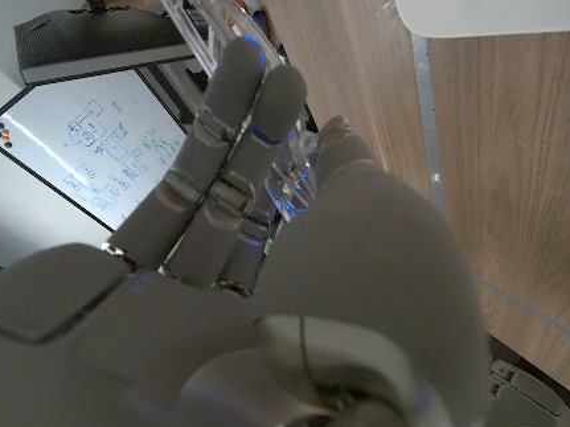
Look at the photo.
(1) What's the z-distance of point <327, 62> from the camera?
Solution: Roughly 0.45 m
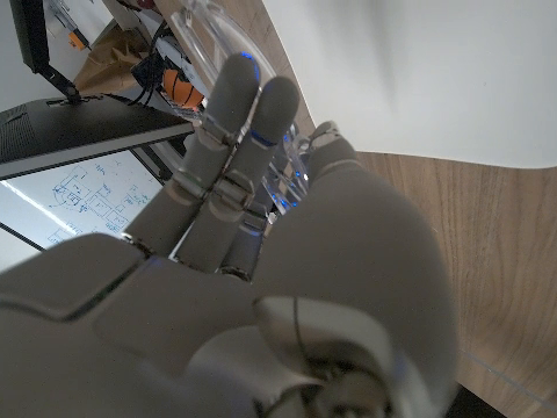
(2) What's the z-distance of the plate at <468, 70> from the camera?
Solution: Roughly 0.15 m
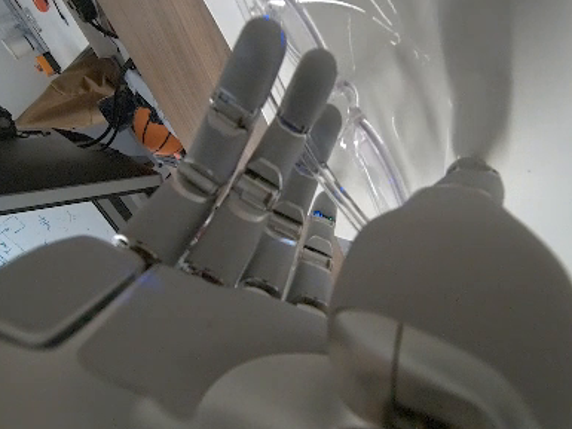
(3) What's the z-distance of point <317, 25> from the camera?
Solution: Roughly 0.15 m
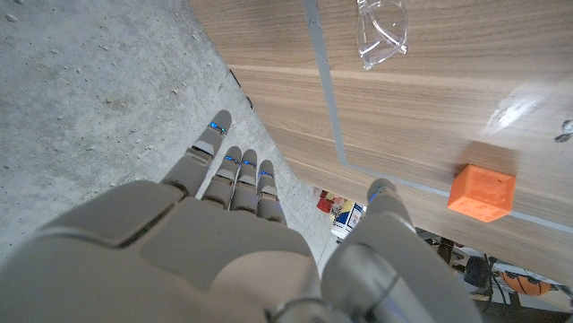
(4) What's the z-distance of the orange cube at <483, 192> from the camera?
Solution: Roughly 0.29 m
